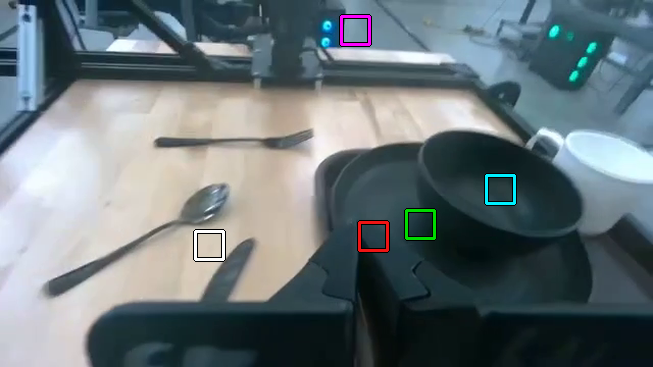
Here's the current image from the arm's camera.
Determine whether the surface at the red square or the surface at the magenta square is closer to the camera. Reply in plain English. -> The closer one is the surface at the red square.
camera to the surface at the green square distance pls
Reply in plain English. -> Around 0.359 m.
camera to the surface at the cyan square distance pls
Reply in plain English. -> The surface at the cyan square sits about 0.357 m away.
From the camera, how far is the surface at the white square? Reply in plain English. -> Approximately 0.321 m.
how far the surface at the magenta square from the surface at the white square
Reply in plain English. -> Approximately 3.593 m.
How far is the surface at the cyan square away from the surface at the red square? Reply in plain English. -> I'd say 0.321 m.
